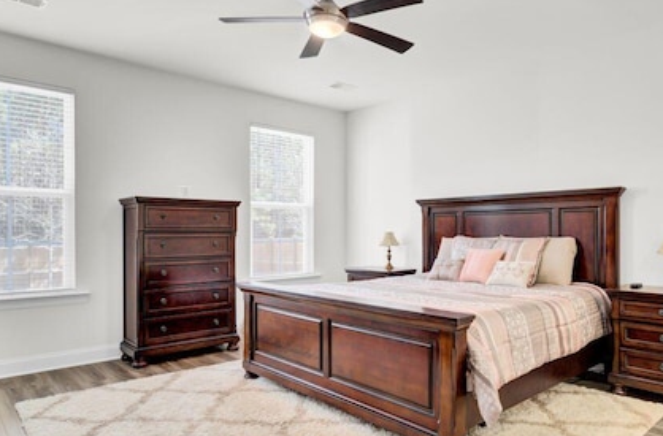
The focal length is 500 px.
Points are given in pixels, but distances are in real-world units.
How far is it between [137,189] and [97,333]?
1388mm

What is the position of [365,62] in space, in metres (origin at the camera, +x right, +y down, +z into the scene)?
(0.33, -1.44, 4.81)

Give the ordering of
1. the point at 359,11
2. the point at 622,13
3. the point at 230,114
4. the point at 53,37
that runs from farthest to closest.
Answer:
the point at 230,114
the point at 53,37
the point at 622,13
the point at 359,11

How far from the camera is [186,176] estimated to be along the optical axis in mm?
5323

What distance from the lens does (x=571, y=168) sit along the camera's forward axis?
4291 mm

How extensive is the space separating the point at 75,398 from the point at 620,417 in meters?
3.63

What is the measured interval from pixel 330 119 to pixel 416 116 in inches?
50.5

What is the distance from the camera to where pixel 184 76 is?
5.35 metres

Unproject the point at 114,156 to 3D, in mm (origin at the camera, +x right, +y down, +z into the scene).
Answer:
(-1985, -557, 4884)

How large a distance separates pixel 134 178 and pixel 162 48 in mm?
1235

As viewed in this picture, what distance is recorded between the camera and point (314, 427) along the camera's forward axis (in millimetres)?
2921

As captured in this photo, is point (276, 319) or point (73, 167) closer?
point (276, 319)

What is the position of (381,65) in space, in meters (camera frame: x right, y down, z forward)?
(0.49, -1.44, 4.90)

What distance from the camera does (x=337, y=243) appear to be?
21.6ft

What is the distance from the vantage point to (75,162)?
4.65 metres

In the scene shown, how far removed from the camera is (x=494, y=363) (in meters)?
2.50

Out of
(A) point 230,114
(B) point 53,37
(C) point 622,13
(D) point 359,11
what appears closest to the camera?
(D) point 359,11

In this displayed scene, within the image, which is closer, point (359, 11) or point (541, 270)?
point (359, 11)

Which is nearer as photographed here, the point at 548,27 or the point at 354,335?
the point at 354,335

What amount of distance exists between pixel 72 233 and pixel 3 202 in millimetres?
547

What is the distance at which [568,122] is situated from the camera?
433 centimetres

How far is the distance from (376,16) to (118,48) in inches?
91.2

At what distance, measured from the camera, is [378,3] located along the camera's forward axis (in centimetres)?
280
